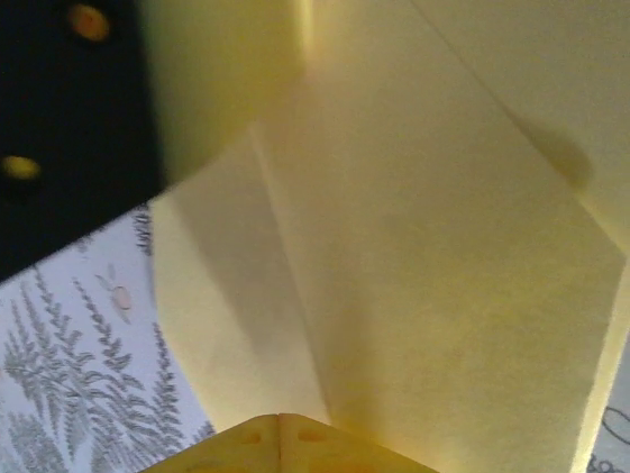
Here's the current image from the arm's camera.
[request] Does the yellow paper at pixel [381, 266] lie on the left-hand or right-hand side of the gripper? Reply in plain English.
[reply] To bring the tool in line with the yellow paper at pixel [381, 266], nudge it right.
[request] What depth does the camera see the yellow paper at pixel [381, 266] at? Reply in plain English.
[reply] The camera sees the yellow paper at pixel [381, 266] at a depth of 7.6 centimetres.
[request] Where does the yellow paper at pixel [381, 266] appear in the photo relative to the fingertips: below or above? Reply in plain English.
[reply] The yellow paper at pixel [381, 266] appears above the fingertips in the photo.
